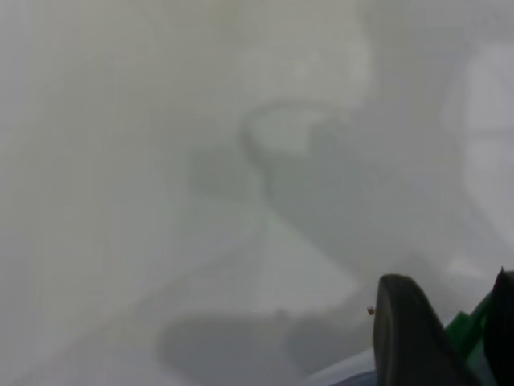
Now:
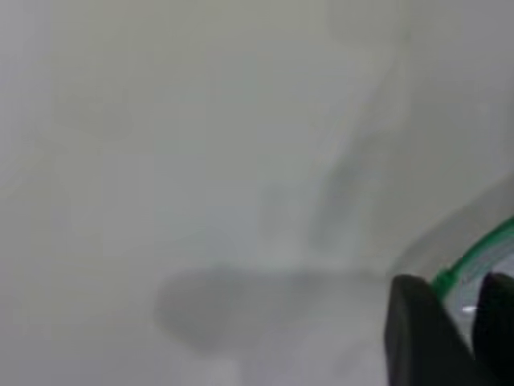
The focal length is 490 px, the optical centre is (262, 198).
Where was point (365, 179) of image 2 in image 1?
out of view
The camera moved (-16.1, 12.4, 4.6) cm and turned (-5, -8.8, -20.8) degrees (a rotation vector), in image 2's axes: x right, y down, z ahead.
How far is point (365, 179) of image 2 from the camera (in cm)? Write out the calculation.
Same point in image 1: out of view, so can't triangulate
Depth ≈ 23.9 cm
